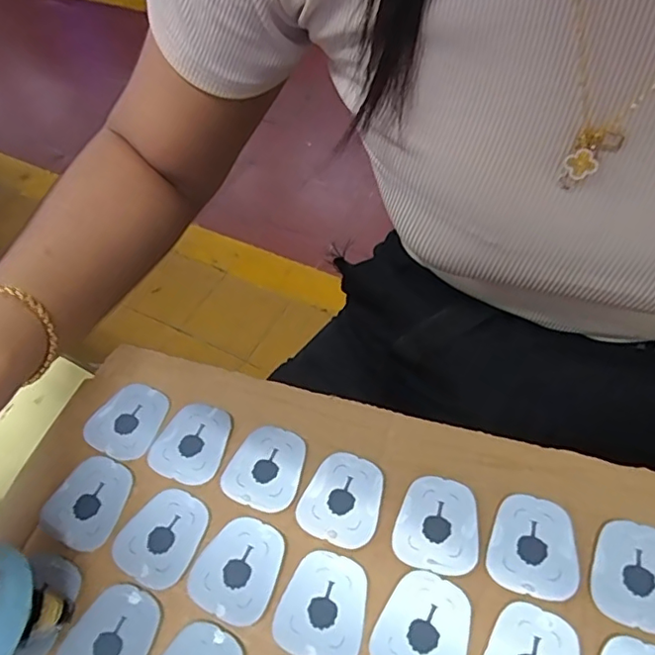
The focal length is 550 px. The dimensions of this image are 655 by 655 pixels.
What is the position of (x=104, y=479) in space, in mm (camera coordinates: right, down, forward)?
(-103, 70, 254)

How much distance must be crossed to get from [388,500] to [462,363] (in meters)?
0.160

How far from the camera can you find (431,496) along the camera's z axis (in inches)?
9.40

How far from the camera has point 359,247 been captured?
1.414 metres

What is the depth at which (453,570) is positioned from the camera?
21.9 cm

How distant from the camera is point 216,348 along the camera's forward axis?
125.6cm

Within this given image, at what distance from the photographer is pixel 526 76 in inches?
8.27

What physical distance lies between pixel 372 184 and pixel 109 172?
1.323m

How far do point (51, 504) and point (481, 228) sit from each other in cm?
23.2

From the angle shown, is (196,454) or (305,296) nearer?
(196,454)

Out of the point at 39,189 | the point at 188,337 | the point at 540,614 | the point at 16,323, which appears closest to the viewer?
the point at 540,614

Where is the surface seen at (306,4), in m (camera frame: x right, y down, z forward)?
(-0.009, -0.133, 0.228)

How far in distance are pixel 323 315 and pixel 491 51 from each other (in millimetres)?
1110

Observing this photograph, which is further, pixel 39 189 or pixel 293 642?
pixel 39 189

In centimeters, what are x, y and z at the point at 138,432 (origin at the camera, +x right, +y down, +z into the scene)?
(-9.2, 5.1, 26.9)

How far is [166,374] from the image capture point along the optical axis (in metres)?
0.295

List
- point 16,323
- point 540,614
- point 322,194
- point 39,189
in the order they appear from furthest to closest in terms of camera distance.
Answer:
point 39,189 > point 322,194 > point 16,323 > point 540,614

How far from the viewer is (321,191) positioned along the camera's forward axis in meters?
1.518

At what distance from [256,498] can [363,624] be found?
2.66 inches

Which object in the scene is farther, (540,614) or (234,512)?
(234,512)

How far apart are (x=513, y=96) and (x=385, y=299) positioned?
226 millimetres

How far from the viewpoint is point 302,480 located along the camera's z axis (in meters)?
0.248

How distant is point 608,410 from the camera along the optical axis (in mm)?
359
